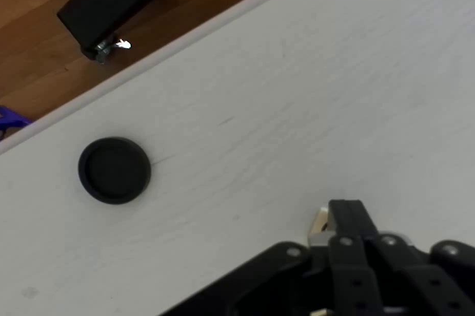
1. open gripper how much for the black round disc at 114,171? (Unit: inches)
~1.3 inches
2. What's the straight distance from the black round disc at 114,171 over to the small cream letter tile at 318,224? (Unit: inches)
~3.9 inches
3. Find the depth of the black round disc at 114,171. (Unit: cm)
~17.3 centimetres
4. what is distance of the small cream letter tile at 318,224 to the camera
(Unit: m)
~0.182 metres
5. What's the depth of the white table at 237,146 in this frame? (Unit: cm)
~17.3 centimetres
